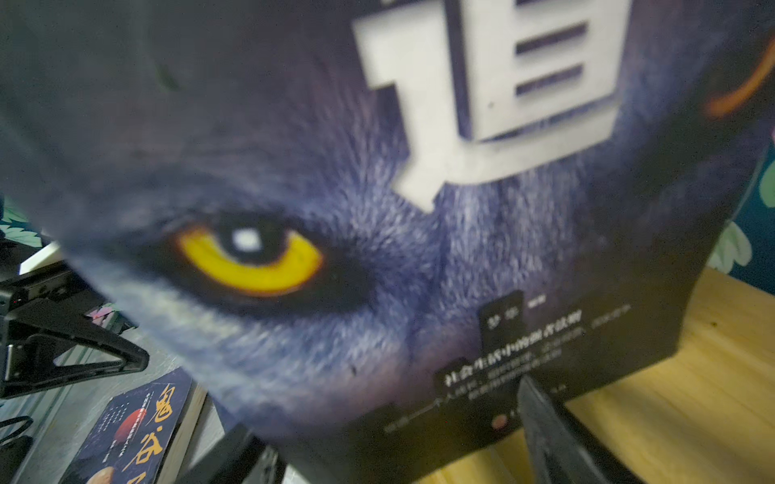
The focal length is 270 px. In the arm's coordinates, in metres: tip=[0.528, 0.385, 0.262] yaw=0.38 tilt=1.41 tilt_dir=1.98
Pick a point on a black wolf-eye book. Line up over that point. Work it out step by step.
Black wolf-eye book: at (377, 209)
Going straight down, the gripper lands at: (401, 389)
Offset right in the image ≈ 0.006 m, after correcting for the viewing angle (in raw pixels, the point is left of the landing spot)
Offset up in the image ≈ -0.001 m
Image right, in the arm's axes = (cos(yaw), sin(yaw)) = (cos(0.38), sin(0.38)) = (0.929, 0.371)
Image up, in the arm's axes = (-sin(yaw), cos(yaw)) = (-0.371, 0.929)
Move = offset right × image right + offset up × image up = 0.006 × (0.929, 0.371) + (-0.001) × (-0.371, 0.929) = (0.006, 0.001) m
New position = tip + move = (0.528, 0.385) + (0.006, 0.001) = (0.534, 0.386) m
Distance to move = √(0.006² + 0.001²) = 0.006 m
Lined up already (within 0.02 m)? 0.006 < 0.02, so yes
